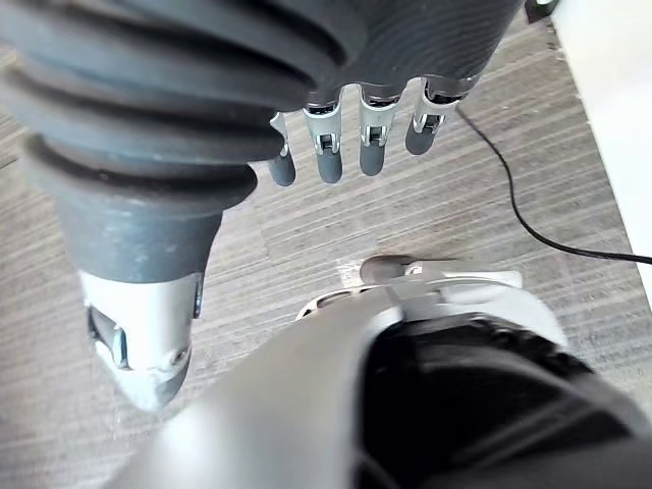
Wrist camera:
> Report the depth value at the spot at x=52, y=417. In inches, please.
The camera is 34.0 in from the spot at x=52, y=417.
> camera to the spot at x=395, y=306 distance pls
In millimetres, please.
Depth: 138 mm.
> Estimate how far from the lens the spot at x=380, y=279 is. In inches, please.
Somewhere near 24.8 in.
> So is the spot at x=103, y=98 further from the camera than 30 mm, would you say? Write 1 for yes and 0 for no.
1
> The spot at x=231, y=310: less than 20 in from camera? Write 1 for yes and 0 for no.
0
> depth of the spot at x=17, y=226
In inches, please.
The camera is 34.3 in from the spot at x=17, y=226.
